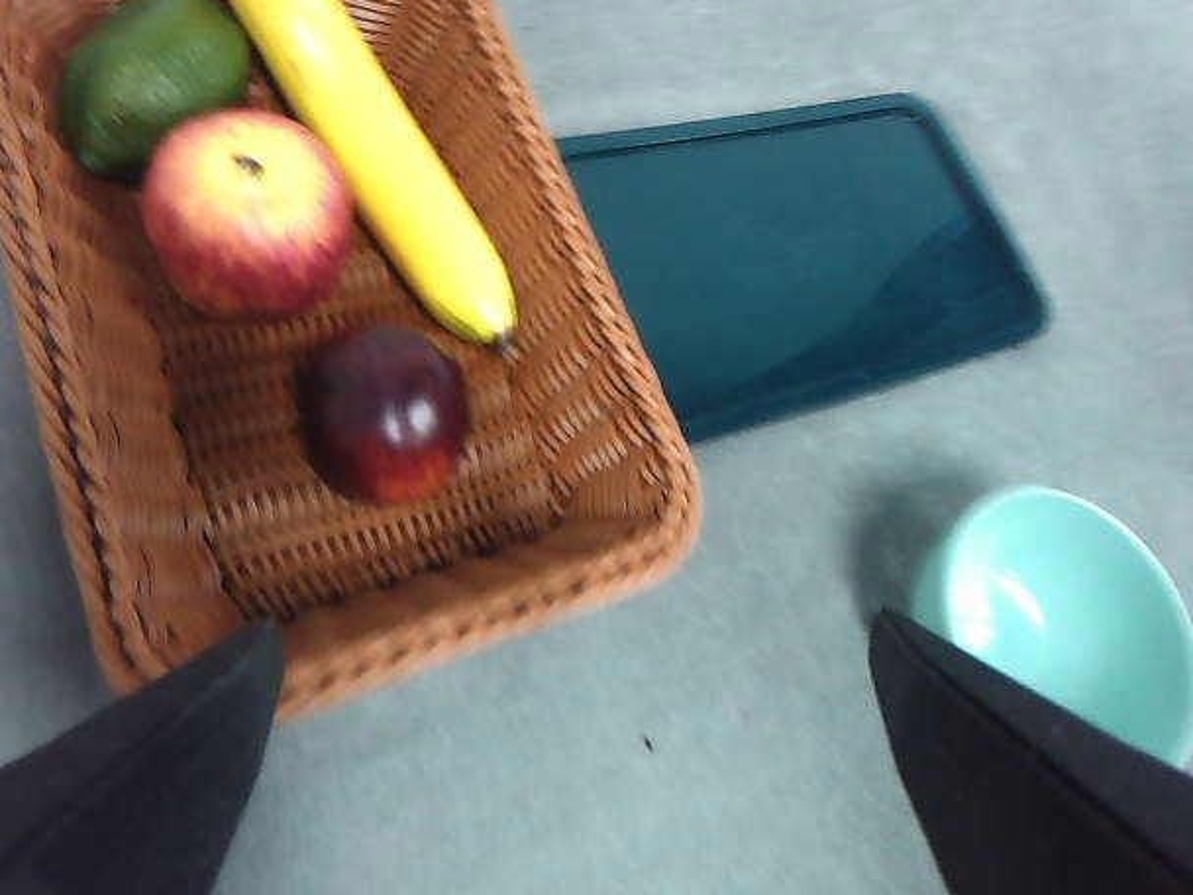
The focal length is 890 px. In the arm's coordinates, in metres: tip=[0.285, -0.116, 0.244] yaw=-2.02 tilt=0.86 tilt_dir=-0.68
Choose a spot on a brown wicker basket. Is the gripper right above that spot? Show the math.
Brown wicker basket: at (201, 523)
Spot straight below the gripper: (425, 787)
Gap right in the image ≈ -0.086 m
Gap up in the image ≈ 0.083 m
Image right, in the arm's axes = (cos(yaw), sin(yaw)) = (cos(-2.02), sin(-2.02)) = (-0.434, -0.901)
Image up, in the arm's axes = (-sin(yaw), cos(yaw)) = (0.901, -0.434)
Move = gap right × image right + gap up × image up = -0.086 × (-0.434, -0.901) + 0.083 × (0.901, -0.434) = (0.112, 0.041) m
Target = tip + move = (0.285, -0.116) + (0.112, 0.041) = (0.397, -0.075) m
Distance to move = √(0.112² + 0.041²) = 0.119 m
Lined up (within 0.02 m)? 0.119 ≥ 0.02, so no
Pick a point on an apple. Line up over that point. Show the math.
Apple: at (248, 207)
Spot straight below the gripper: (425, 787)
Gap right in the image ≈ -0.080 m
Gap up in the image ≈ 0.168 m
Image right, in the arm's axes = (cos(yaw), sin(yaw)) = (cos(-2.02), sin(-2.02)) = (-0.434, -0.901)
Image up, in the arm's axes = (-sin(yaw), cos(yaw)) = (0.901, -0.434)
Move = gap right × image right + gap up × image up = -0.080 × (-0.434, -0.901) + 0.168 × (0.901, -0.434) = (0.186, -0.001) m
Target = tip + move = (0.285, -0.116) + (0.186, -0.001) = (0.471, -0.117) m
Distance to move = √(0.186² + (-0.001)²) = 0.186 m
Already lined up (within 0.02 m)? 0.186 ≥ 0.02, so no
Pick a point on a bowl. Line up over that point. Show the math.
Bowl: at (1042, 585)
Spot straight below the gripper: (425, 787)
Gap right in the image ≈ 0.280 m
Gap up in the image ≈ 0.095 m
Image right, in the arm's axes = (cos(yaw), sin(yaw)) = (cos(-2.02), sin(-2.02)) = (-0.434, -0.901)
Image up, in the arm's axes = (-sin(yaw), cos(yaw)) = (0.901, -0.434)
Move = gap right × image right + gap up × image up = 0.280 × (-0.434, -0.901) + 0.095 × (0.901, -0.434) = (-0.036, -0.294) m
Target = tip + move = (0.285, -0.116) + (-0.036, -0.294) = (0.249, -0.410) m
Distance to move = √((-0.036)² + (-0.294)²) = 0.296 m
Already lined up (within 0.02 m)? 0.296 ≥ 0.02, so no
